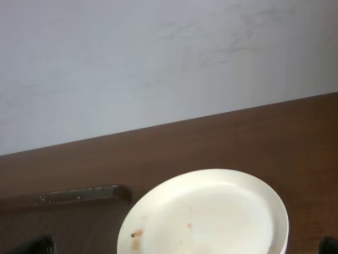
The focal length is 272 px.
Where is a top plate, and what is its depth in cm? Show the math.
Location: (203, 234)
Endpoints: (118, 234), (288, 234)
Span in pixels = 288 - 118 = 170 px
Real span: about 18.5 cm
Depth = focal length * real span / span in pixels = 272 * 18.5 / 170 = 29.6 cm
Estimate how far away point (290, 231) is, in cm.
29.9
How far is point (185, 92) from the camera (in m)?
0.59
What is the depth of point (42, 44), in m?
0.54
